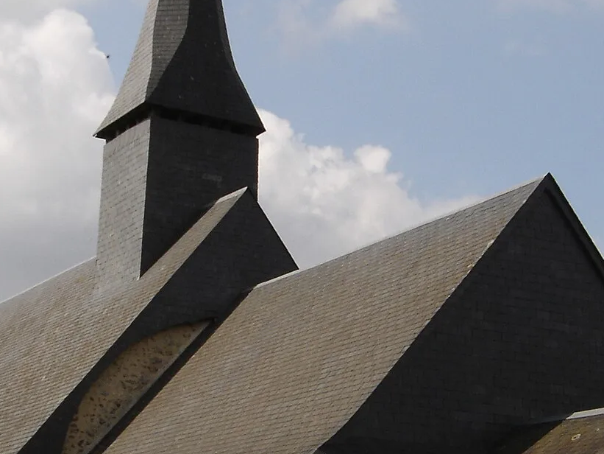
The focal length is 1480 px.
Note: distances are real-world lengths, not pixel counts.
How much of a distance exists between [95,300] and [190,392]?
16.7ft

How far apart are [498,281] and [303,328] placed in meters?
3.28

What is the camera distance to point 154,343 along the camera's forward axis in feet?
75.1

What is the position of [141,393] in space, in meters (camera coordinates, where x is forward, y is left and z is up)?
(22.72, 2.48, -2.57)

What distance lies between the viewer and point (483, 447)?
57.4 ft

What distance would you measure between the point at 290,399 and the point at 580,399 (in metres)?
3.67

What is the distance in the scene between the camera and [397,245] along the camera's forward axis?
20.8 m

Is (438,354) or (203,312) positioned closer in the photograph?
(438,354)

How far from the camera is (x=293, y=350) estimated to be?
20015mm

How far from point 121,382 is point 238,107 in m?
5.72

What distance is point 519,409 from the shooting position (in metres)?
18.1

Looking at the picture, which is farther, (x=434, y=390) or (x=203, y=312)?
(x=203, y=312)

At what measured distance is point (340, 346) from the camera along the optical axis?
19095 millimetres

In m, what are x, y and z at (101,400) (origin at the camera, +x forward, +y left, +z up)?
(22.33, 3.05, -2.63)

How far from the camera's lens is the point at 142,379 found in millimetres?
22776

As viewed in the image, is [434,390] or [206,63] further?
[206,63]

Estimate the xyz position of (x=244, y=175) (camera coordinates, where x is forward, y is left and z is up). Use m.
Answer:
(25.83, 1.00, 0.88)

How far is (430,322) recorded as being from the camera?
17781 millimetres

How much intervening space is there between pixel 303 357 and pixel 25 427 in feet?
17.7

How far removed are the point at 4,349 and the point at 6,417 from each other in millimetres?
4511

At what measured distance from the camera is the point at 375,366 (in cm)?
1761
